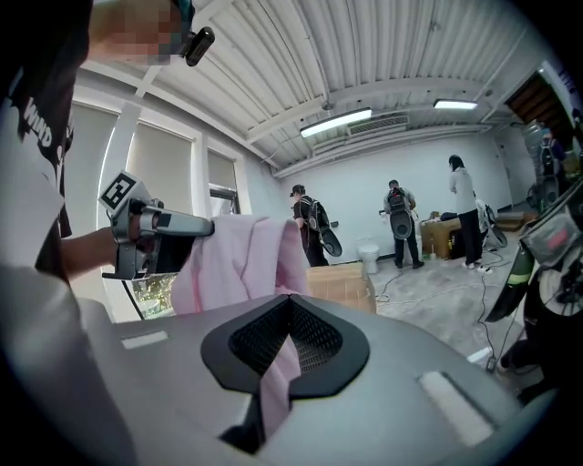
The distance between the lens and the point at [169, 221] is 0.15 meters.
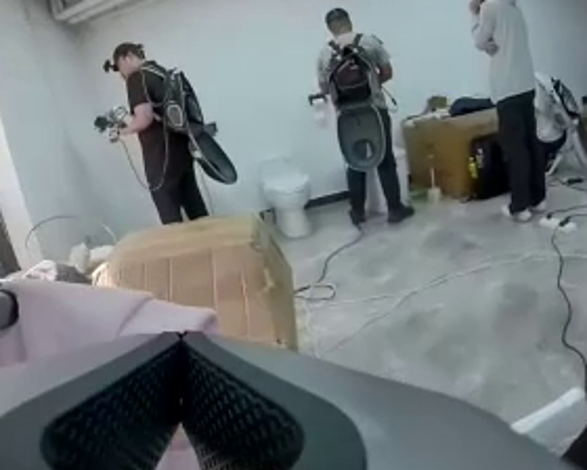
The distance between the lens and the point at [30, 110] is 1.57 meters.
